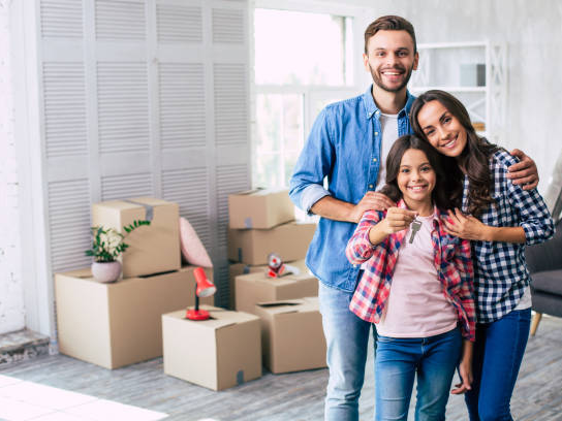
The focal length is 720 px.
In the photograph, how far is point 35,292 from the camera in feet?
13.3

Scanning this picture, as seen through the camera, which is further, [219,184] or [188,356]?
[219,184]

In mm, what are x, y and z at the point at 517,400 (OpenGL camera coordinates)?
(1057, -854, -3222)

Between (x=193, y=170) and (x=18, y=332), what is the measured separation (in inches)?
55.8

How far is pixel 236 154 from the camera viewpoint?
187 inches

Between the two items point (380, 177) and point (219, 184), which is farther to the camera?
point (219, 184)

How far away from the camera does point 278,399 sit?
329cm

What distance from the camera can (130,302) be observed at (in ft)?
12.4

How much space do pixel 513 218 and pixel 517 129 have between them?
370cm

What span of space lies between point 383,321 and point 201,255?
7.72ft

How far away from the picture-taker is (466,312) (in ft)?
6.32

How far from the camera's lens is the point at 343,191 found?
208 cm

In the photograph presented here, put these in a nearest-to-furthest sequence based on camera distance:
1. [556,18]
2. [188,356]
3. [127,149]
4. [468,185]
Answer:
1. [468,185]
2. [188,356]
3. [127,149]
4. [556,18]

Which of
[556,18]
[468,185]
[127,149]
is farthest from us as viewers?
[556,18]

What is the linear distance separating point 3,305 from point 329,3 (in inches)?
121

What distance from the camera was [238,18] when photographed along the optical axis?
15.3ft

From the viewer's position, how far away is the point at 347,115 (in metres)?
2.08

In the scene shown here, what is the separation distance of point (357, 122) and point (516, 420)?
5.46 ft

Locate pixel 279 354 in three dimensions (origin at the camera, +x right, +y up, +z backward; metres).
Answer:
(-0.01, -0.73, -3.62)

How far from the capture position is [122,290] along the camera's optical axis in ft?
12.3

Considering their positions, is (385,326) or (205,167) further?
(205,167)

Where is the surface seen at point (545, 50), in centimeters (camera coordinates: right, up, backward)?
(191, 116, -519)

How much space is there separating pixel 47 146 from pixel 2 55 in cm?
56
